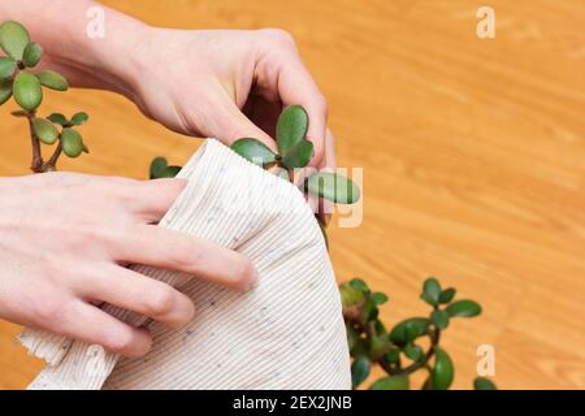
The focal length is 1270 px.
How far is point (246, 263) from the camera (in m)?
0.685
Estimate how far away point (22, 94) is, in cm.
74.5
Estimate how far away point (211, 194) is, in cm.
68.5
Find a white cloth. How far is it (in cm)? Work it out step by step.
Position in the image: (228, 319)
Opposite edges: (30, 386), (319, 235)
Size in the image = √((319 - 30)² + (386 - 235)²) = 326 px
Physical size ≈ 18.0 cm
Distance = focal length × physical size / size in the image = 1270 × 18.0 / 326 = 70.1 cm
